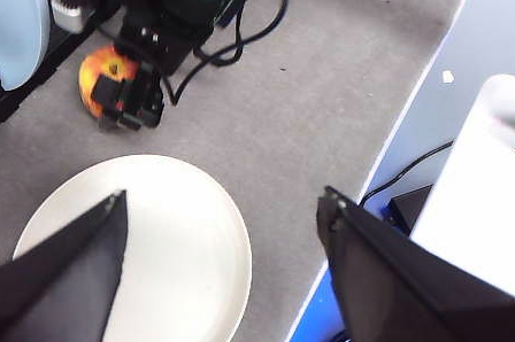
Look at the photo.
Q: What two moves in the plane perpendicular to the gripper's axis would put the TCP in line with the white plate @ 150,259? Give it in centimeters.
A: 6.6 centimeters left and 22.0 centimeters down in the gripper frame.
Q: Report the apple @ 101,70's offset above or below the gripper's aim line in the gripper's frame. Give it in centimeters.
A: In the tool frame, the vertical correction needed to align with the apple @ 101,70 is 7.4 centimeters down.
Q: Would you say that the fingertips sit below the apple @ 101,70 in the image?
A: Yes.
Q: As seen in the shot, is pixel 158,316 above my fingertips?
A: No.
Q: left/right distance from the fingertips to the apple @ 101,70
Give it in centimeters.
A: Looks like 11.7 centimeters left.
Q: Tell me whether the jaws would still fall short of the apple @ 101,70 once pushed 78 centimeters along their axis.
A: no
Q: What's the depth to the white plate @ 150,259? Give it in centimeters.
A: The depth is 45.7 centimeters.
